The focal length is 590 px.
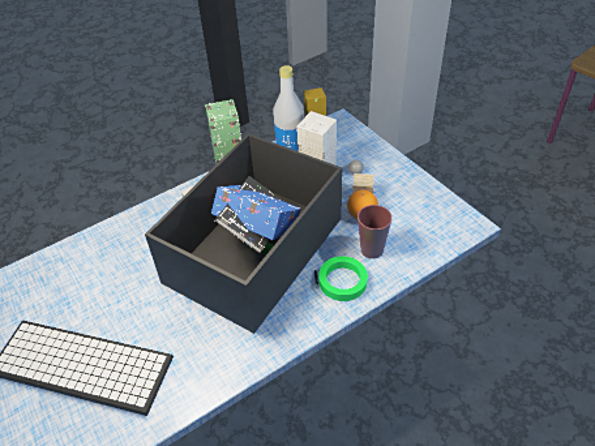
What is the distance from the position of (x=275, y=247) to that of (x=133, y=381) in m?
0.385

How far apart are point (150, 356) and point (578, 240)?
2072 millimetres

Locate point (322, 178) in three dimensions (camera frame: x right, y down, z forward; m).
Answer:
(0.058, -0.106, 1.379)

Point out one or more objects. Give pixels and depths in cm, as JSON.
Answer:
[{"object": "bottle", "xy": [287, 111], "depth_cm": 143.0}, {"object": "keyboard", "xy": [82, 367], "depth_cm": 118.3}, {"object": "box", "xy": [257, 210], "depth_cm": 122.6}]

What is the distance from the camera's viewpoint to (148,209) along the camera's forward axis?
150.4 cm

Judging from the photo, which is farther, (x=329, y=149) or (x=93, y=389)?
(x=329, y=149)

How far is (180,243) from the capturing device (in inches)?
52.59

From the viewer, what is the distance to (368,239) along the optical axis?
1310mm

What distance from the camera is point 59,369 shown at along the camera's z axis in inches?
46.47

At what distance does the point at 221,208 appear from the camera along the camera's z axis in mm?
1267

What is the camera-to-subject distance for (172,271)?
126.1 cm

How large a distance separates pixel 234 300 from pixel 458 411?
1.244m

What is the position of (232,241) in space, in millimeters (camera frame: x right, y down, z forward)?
(-156, 45, 1414)

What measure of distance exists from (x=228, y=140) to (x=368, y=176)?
0.359 m

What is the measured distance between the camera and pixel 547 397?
212.5 centimetres

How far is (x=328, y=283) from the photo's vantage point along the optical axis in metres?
1.295
